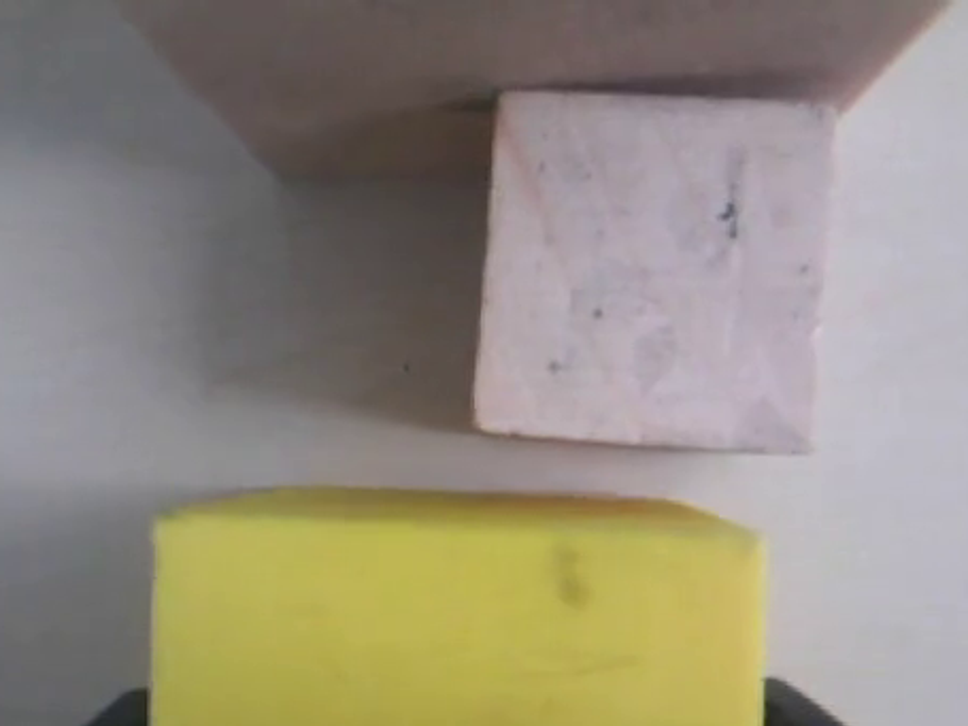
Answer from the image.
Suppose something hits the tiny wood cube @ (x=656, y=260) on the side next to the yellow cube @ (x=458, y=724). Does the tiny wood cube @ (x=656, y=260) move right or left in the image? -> right
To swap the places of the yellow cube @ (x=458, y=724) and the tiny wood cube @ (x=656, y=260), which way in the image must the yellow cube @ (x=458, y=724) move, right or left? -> right
